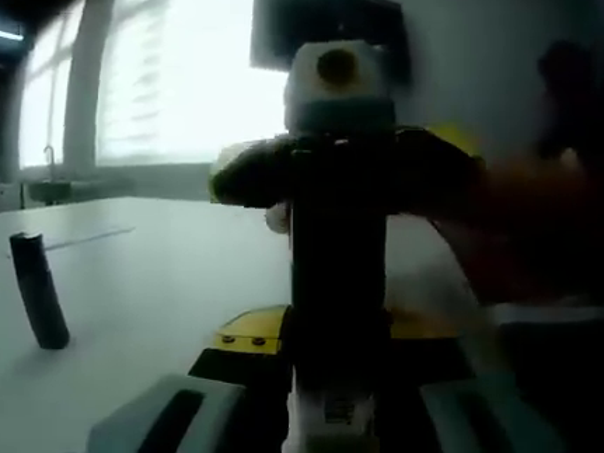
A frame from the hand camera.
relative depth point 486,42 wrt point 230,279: 55 cm
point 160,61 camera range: 148 cm
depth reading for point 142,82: 155 cm
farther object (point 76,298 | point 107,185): point 107,185
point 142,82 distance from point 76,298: 183 cm
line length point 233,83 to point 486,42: 120 cm
